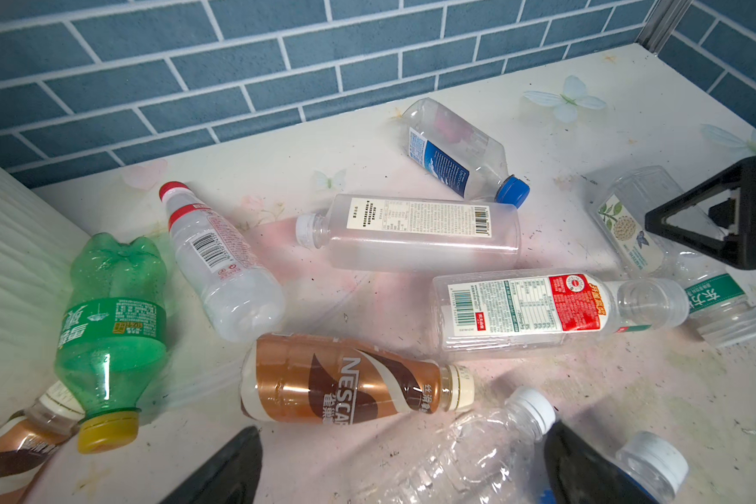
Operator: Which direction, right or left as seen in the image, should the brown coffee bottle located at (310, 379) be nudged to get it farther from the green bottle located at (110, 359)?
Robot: Right.
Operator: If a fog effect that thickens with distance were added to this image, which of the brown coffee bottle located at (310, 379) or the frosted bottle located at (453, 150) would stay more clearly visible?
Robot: The brown coffee bottle.
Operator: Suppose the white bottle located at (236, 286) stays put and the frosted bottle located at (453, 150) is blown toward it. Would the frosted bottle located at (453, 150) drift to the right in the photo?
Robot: No.
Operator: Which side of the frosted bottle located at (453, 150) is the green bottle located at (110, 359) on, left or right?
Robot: Left.
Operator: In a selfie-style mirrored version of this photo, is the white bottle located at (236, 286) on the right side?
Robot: Yes.
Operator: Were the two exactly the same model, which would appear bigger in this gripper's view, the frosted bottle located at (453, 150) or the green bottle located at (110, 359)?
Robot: The green bottle.
